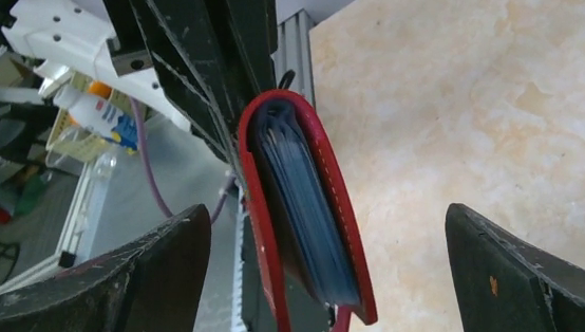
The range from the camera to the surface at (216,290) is 22 inches.
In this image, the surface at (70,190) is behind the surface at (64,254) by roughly 90 inches.
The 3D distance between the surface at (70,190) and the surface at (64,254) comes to 99 inches.
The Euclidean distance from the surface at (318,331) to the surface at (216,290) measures 6 inches.
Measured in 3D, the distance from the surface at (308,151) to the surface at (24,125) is 102 inches.
